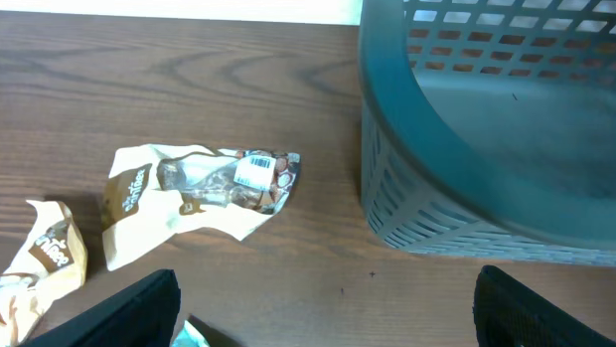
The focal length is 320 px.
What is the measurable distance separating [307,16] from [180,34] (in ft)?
0.634

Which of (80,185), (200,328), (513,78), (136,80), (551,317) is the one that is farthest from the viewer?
(136,80)

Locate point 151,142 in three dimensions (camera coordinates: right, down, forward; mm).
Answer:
(-200, -39, 410)

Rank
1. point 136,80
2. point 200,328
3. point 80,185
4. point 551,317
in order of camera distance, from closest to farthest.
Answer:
point 551,317, point 200,328, point 80,185, point 136,80

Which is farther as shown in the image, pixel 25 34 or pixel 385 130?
pixel 25 34

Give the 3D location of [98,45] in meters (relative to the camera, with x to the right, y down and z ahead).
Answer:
(-0.308, -0.189, 0.470)

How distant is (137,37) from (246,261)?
0.375 metres

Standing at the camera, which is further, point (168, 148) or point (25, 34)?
point (25, 34)

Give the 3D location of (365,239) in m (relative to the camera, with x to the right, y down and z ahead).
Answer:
(0.065, 0.075, 0.370)

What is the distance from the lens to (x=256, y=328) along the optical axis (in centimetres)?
33.1

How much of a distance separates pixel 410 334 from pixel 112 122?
0.441m

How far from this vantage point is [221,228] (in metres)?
0.363

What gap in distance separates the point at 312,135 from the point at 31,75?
0.404 m

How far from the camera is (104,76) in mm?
449

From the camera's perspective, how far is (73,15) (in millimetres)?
491

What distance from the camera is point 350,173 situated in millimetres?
402

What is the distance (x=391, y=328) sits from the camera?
1.097 ft

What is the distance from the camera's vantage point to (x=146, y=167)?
36.2 cm

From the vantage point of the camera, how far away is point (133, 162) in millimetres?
384

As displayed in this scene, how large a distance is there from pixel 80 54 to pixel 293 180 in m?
0.375

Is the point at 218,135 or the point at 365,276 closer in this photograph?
the point at 365,276

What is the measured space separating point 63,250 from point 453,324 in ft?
1.325

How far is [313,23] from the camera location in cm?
49.8
